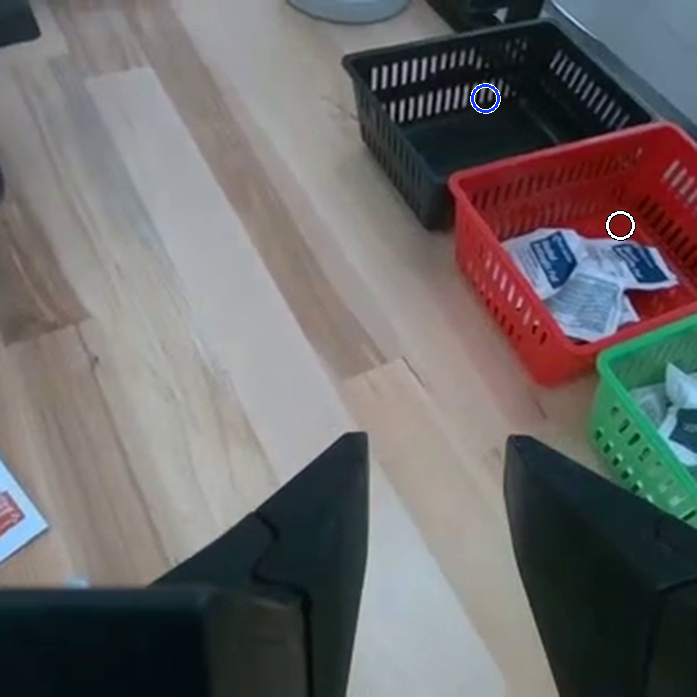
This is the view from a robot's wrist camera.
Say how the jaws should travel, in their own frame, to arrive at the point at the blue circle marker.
Right: 2.4 inches, up: 2.6 inches, forward: 14.3 inches
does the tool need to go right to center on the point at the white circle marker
Yes
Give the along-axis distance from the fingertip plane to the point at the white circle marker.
Approx. 11.6 inches
